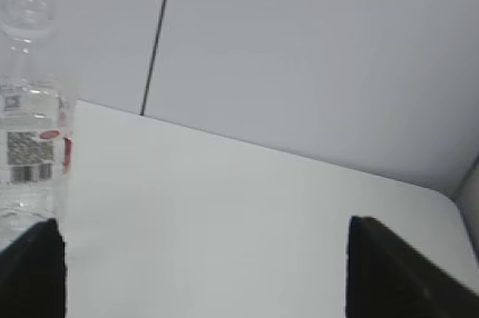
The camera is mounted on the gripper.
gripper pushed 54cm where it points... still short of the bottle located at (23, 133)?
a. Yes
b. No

b

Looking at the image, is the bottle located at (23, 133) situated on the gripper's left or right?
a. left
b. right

a

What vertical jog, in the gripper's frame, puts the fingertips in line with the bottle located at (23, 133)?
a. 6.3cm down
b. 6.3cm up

a

